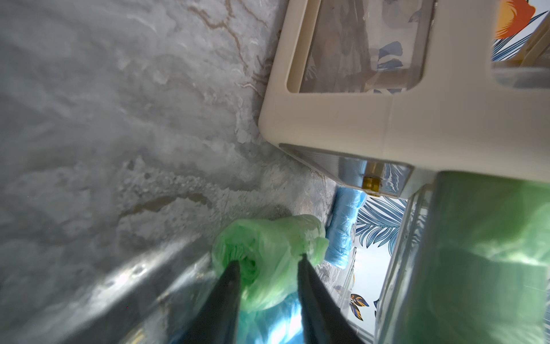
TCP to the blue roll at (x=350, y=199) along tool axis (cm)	18
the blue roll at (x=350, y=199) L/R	right
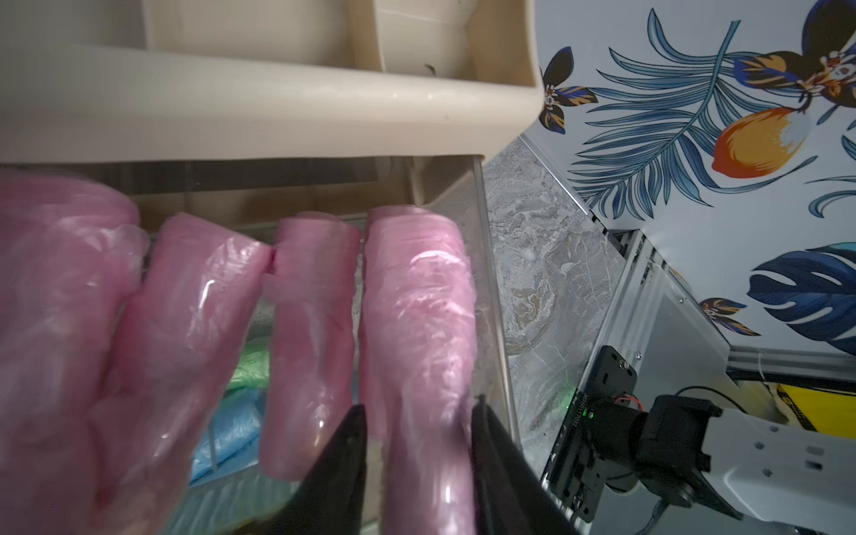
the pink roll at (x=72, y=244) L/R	left
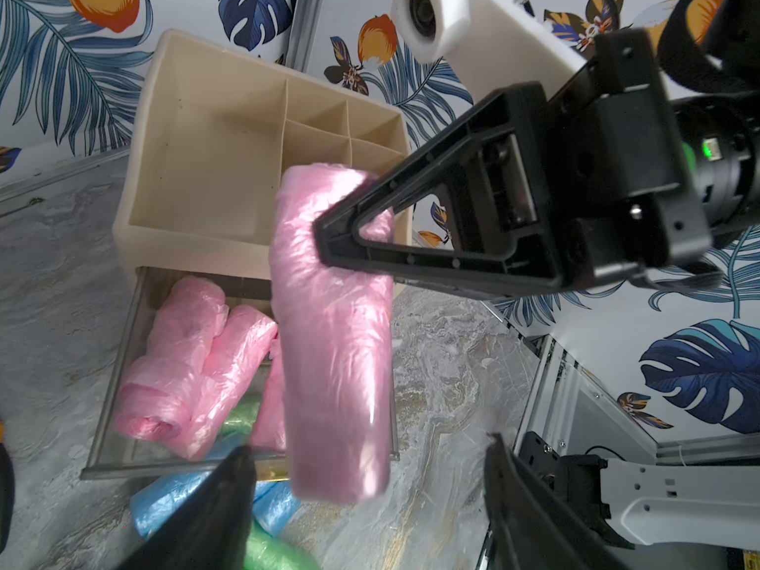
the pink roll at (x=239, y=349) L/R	left
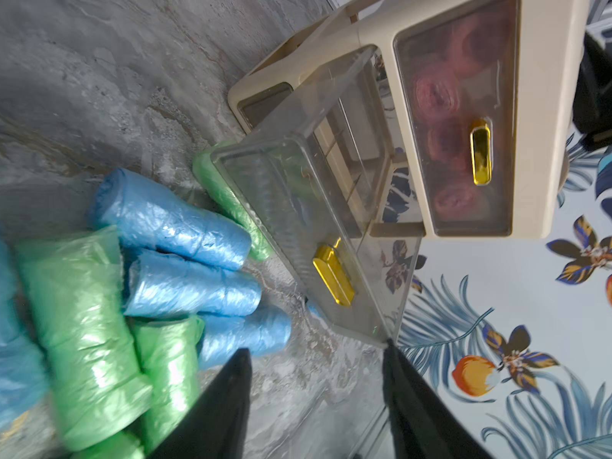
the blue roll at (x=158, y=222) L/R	left
